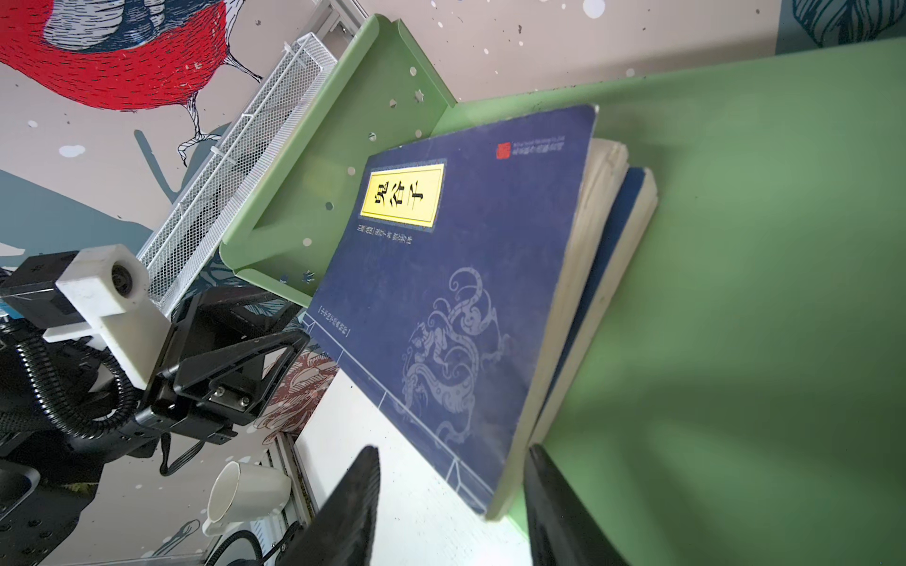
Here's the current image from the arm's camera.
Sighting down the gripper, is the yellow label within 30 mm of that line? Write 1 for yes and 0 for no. 0
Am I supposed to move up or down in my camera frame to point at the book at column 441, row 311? up
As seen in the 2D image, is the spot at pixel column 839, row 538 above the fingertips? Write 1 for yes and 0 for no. 0
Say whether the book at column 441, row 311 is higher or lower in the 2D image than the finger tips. higher
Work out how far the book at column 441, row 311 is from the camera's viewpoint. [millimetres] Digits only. 141
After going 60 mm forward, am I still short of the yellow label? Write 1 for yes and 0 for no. 1
